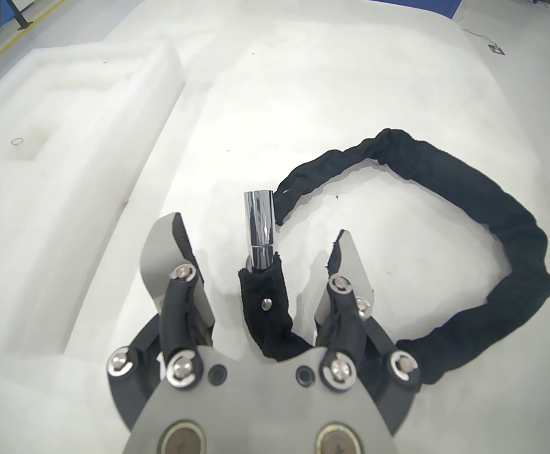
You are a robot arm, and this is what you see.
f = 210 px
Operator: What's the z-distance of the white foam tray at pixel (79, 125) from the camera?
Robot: 17.4 centimeters
